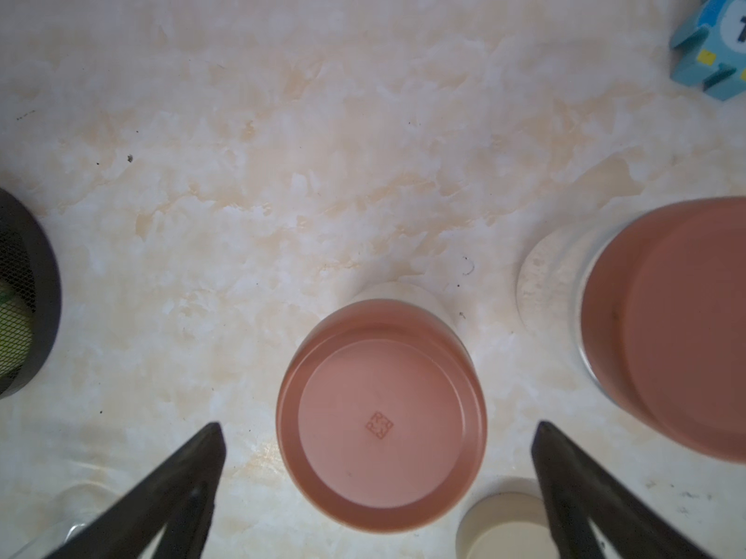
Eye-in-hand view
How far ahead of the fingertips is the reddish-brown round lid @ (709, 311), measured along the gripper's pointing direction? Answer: 2.4cm
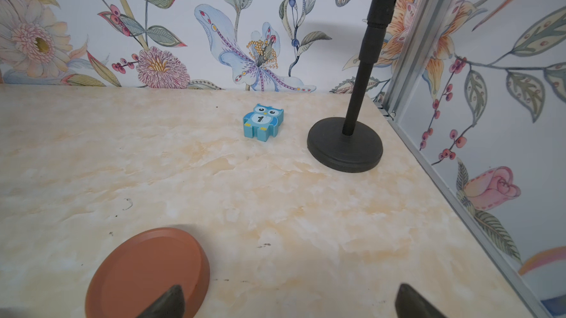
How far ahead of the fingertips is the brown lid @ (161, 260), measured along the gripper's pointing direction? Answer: 6.7cm
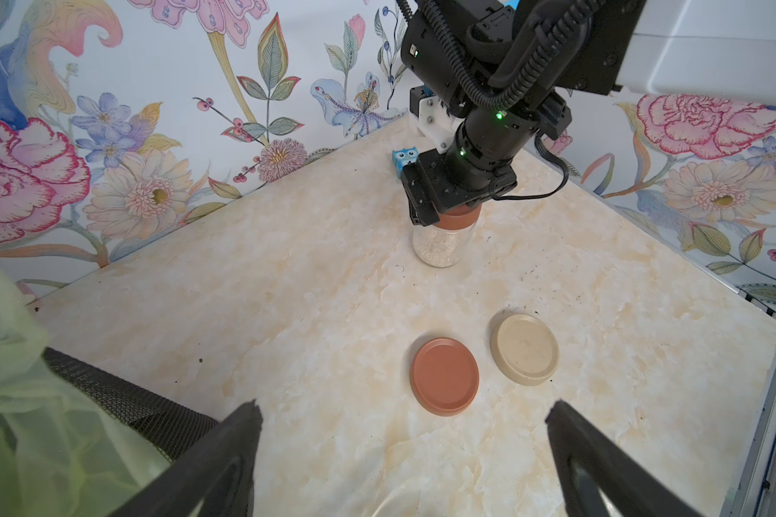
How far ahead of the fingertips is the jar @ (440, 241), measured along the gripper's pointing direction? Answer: 29.3cm
